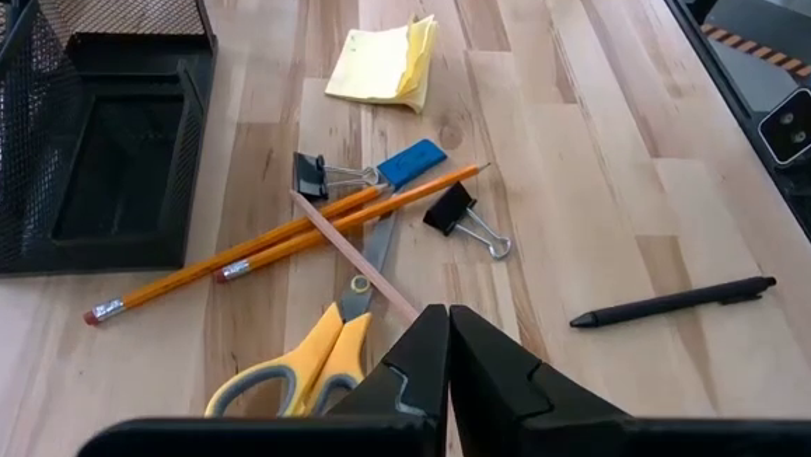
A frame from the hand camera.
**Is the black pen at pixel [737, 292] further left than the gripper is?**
no

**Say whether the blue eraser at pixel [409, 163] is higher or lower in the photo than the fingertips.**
higher

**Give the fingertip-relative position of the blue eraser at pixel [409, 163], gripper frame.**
left by 0.6 in, up by 0.2 in and forward by 8.3 in

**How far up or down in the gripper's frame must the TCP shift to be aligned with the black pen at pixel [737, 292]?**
down by 2.5 in

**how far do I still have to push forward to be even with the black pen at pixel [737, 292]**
6.2 in

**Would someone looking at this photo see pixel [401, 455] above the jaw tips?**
no

